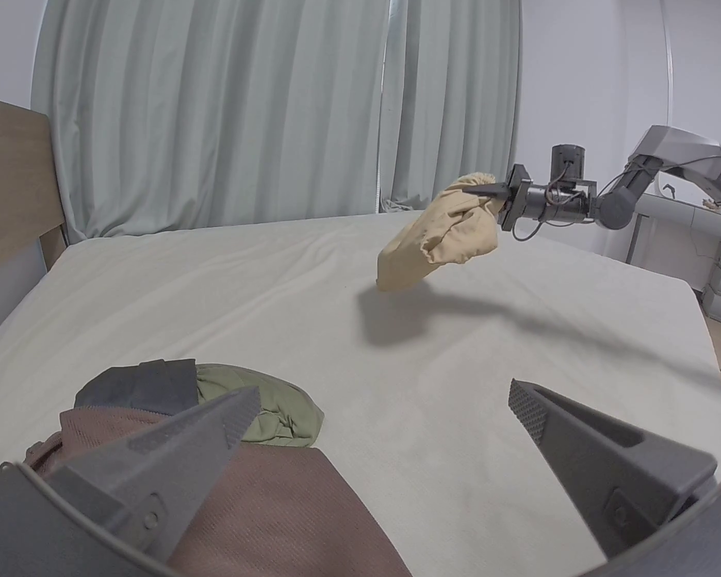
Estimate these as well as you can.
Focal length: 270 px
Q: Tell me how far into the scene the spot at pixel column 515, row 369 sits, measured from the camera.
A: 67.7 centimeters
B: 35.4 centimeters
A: B
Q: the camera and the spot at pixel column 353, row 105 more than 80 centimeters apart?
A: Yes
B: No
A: A
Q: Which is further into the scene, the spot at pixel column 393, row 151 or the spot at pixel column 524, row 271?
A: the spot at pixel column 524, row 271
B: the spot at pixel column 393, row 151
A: B
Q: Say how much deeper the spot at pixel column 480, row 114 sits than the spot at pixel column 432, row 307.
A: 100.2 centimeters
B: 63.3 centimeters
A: A
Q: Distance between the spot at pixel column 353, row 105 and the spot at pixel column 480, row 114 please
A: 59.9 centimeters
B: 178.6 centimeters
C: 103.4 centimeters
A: C
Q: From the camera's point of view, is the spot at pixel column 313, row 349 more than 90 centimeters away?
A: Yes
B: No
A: B
